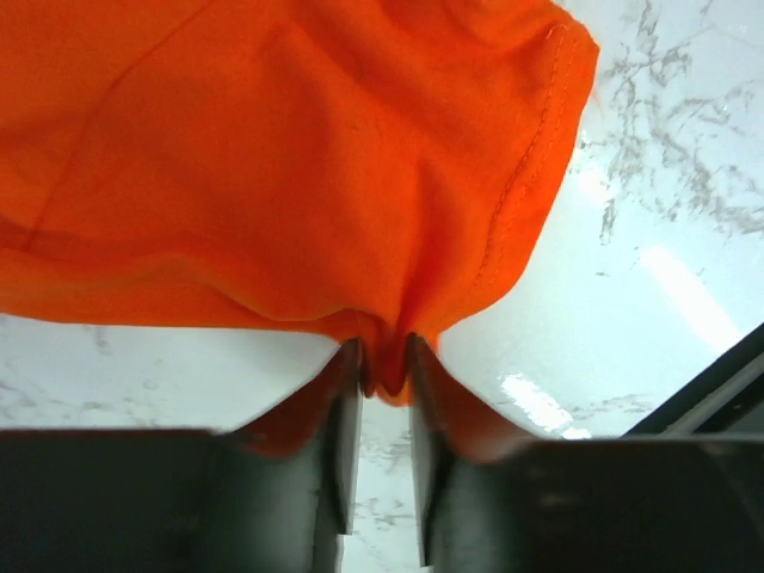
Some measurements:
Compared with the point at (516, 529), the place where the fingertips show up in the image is higher.
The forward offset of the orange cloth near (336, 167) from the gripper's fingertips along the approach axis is 4 cm.
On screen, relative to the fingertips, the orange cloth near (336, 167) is higher.
